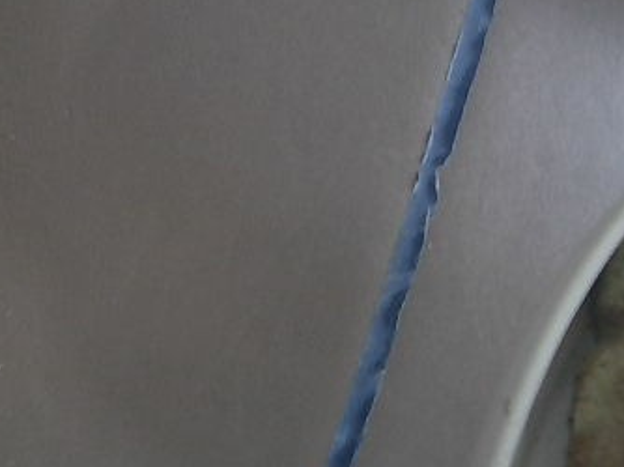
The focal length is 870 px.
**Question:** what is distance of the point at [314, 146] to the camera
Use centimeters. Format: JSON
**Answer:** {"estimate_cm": 24.2}

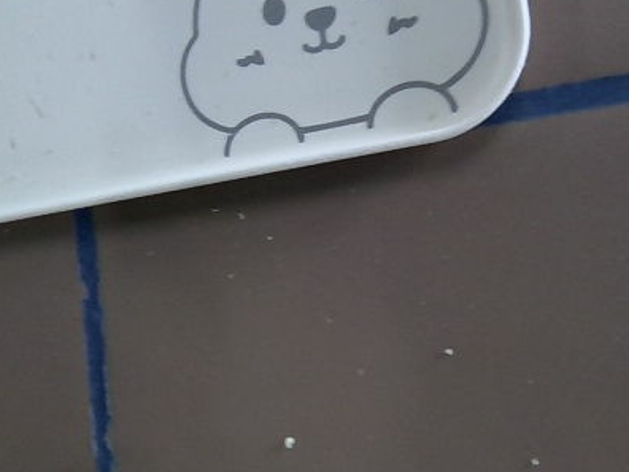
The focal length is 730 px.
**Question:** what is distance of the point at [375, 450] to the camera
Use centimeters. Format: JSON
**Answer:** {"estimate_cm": 26.4}

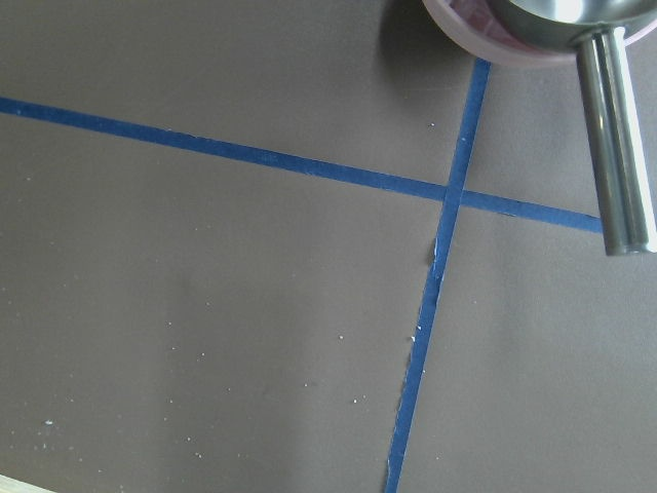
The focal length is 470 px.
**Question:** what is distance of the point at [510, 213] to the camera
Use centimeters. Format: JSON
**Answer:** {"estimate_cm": 30.2}

